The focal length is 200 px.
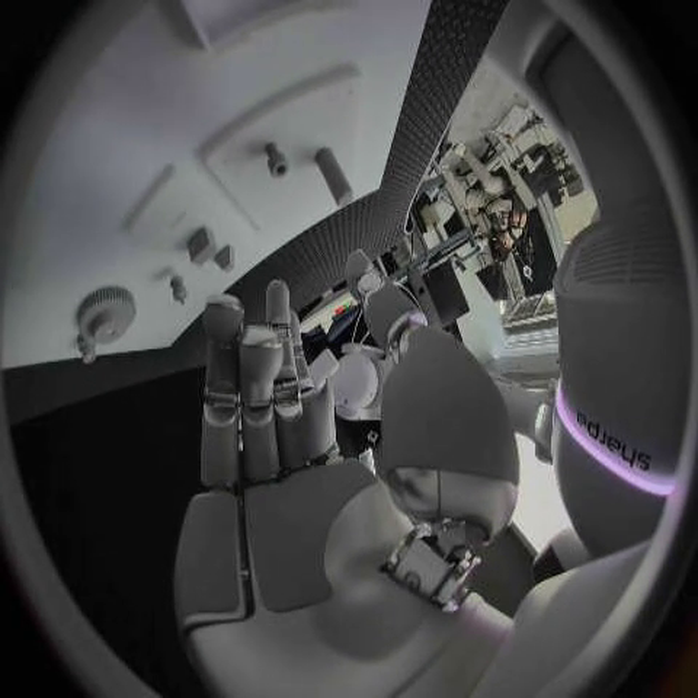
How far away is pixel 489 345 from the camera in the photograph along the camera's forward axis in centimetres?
293.2

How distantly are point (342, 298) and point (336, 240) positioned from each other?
3.487ft

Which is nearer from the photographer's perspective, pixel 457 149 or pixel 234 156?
pixel 234 156

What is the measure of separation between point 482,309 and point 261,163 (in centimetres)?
368.5

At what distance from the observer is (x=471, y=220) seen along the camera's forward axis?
6.997 ft

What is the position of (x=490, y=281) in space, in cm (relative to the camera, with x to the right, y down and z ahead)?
(227.9, -81.7, 245.7)

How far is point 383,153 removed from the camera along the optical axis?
0.585 feet

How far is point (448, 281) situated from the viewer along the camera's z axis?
1.115 metres

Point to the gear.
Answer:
[105,313]

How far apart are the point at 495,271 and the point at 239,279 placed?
331.4 centimetres

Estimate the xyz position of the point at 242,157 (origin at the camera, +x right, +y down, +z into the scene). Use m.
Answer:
(-0.072, -0.107, 0.101)

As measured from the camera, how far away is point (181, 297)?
0.141 meters

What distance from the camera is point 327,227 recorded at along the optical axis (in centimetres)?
27.7

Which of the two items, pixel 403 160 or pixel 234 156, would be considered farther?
pixel 403 160

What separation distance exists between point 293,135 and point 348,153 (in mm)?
69

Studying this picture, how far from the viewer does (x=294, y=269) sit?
1.130ft

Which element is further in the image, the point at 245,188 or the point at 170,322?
the point at 170,322

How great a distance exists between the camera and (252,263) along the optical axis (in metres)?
0.236
